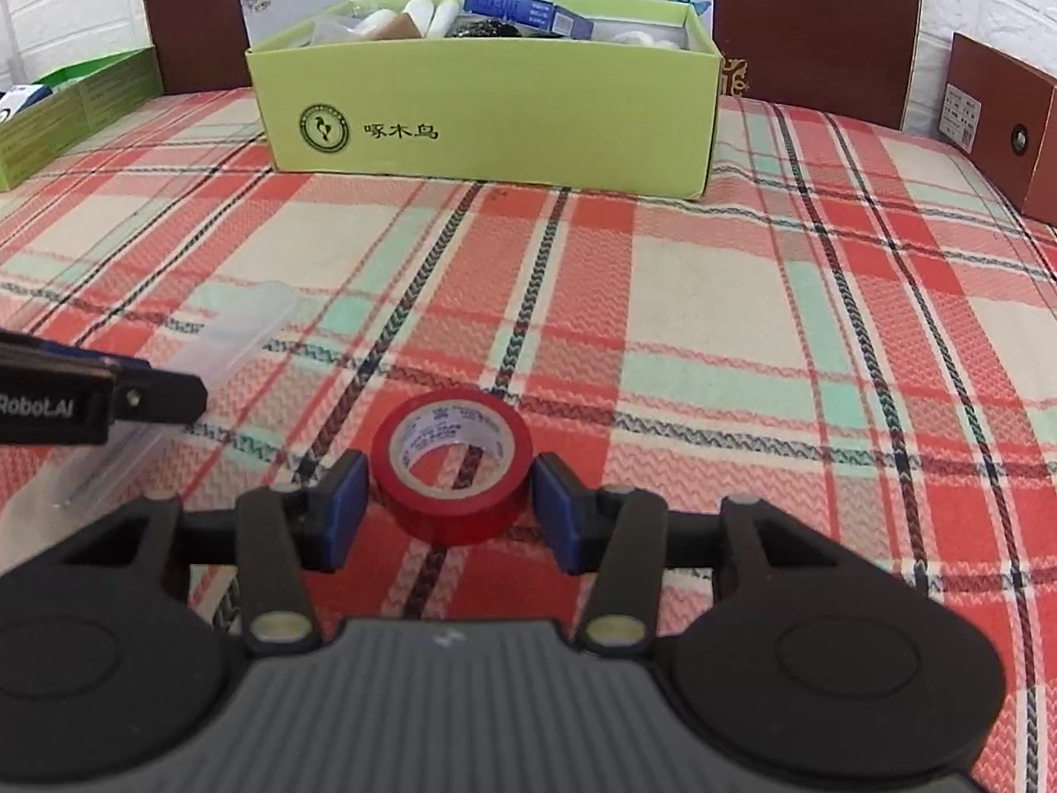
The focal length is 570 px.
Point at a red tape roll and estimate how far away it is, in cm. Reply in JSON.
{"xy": [448, 518], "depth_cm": 13.8}
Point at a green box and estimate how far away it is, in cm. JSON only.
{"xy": [601, 115], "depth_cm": 28.0}
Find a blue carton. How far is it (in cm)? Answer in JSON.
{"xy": [529, 11], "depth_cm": 28.5}
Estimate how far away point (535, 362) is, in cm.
21.1
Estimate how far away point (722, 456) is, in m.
0.168
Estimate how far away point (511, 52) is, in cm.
27.0
